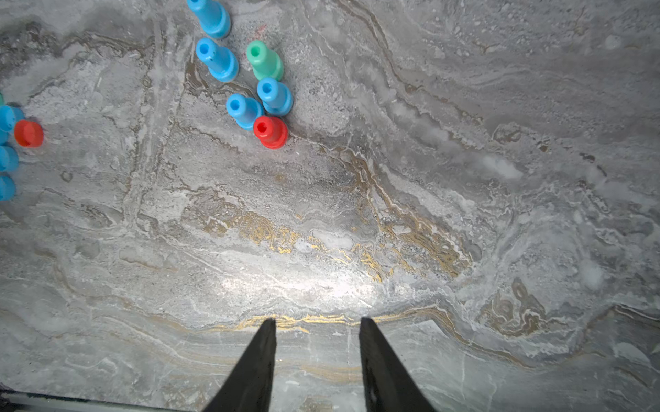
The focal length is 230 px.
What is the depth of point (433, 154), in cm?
20.2
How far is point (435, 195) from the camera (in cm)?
20.5
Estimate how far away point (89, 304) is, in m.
0.259
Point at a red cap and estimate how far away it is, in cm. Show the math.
Pixel: (271, 130)
Endpoints: (259, 117), (283, 145)
Apparent size = √((283 − 259)² + (145 − 117)²) = 37 px
Real size ≈ 3.1 cm
Depth = focal length × real size / apparent size = 230 × 3.1 / 37 = 19.3 cm
